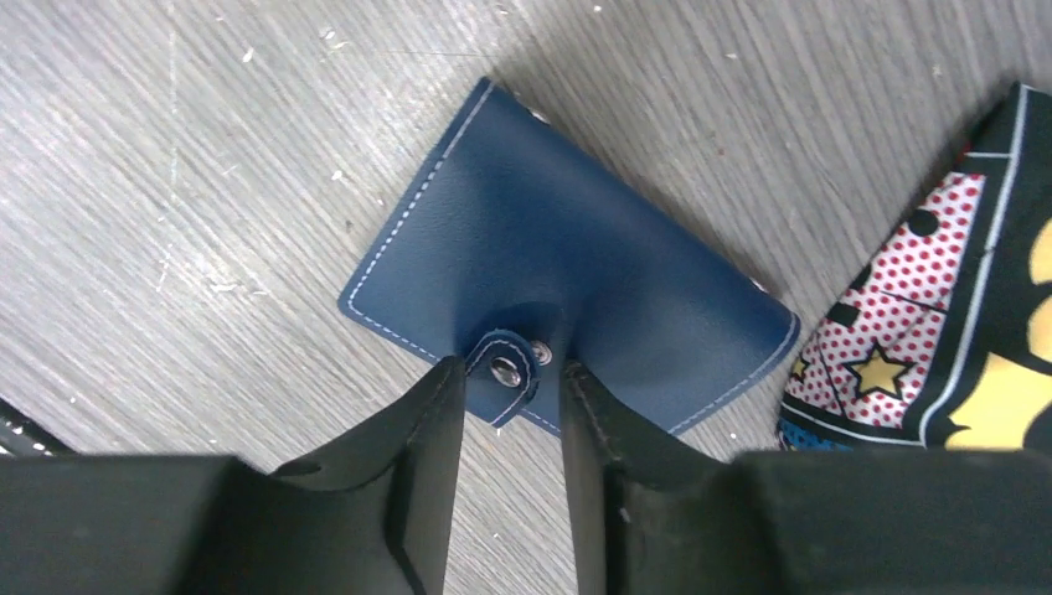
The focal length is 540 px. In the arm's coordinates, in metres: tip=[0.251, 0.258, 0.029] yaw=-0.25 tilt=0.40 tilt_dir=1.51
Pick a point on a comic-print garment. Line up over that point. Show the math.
Comic-print garment: at (922, 366)
Spot straight below the gripper: (508, 369)
Error right in the picture ≈ 0.104 m
Error up in the picture ≈ 0.010 m
Picture right, in the arm's axes = (cos(yaw), sin(yaw)) = (cos(-0.25), sin(-0.25)) = (0.969, -0.247)
Picture up, in the arm's axes = (-sin(yaw), cos(yaw)) = (0.247, 0.969)
Move = error right × picture right + error up × picture up = 0.104 × (0.969, -0.247) + 0.010 × (0.247, 0.969) = (0.103, -0.016) m
Target = tip + move = (0.251, 0.258) + (0.103, -0.016) = (0.354, 0.242) m
Distance to move = √(0.103² + (-0.016)²) = 0.104 m
Lined up to begin with (within 0.02 m)? 0.104 ≥ 0.02, so no
